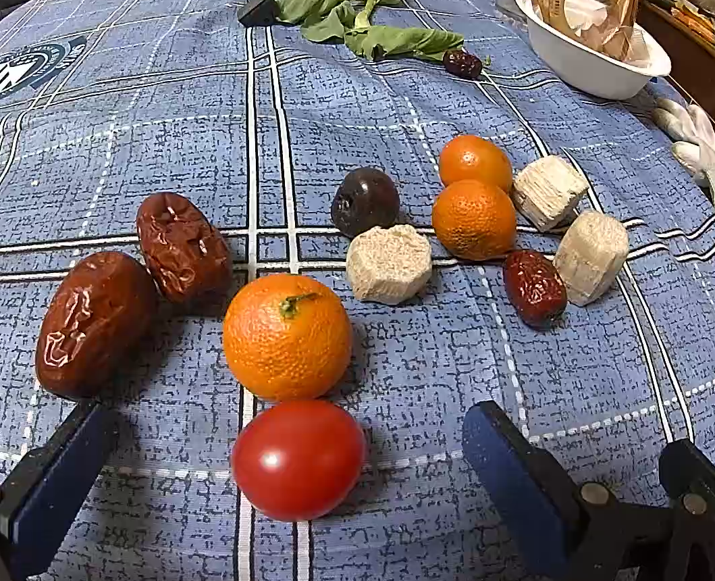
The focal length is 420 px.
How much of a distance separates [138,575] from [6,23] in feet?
1.997

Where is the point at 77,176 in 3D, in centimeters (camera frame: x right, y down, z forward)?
(-13.0, -5.4, 15.8)

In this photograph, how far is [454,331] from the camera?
136 millimetres

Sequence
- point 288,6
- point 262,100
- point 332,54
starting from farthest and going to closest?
point 288,6 > point 332,54 > point 262,100

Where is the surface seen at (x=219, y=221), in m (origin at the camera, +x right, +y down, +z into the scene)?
(-0.052, -0.026, 0.150)

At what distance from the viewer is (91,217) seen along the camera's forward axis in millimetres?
144

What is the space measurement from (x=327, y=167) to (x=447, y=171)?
0.168 ft

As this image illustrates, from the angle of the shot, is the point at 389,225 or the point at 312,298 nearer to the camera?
the point at 312,298

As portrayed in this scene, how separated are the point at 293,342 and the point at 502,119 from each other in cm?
18.5

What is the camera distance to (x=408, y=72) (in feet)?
0.782

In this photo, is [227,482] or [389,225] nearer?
[227,482]

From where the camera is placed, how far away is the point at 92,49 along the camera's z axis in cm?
24.7

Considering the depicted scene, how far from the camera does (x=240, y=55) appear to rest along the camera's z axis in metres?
0.238

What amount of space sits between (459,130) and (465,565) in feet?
0.650

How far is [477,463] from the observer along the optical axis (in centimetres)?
10.2

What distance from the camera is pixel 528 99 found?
0.816 ft

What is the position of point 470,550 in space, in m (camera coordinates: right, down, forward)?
(0.034, 0.070, 0.095)

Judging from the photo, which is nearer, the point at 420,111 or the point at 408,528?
the point at 408,528

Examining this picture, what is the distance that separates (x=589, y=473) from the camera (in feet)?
0.363

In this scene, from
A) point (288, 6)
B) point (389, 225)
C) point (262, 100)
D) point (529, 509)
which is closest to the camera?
point (529, 509)

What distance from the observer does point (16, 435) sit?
90 millimetres

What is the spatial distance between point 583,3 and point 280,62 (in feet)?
0.857

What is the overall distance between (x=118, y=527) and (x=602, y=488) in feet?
0.386
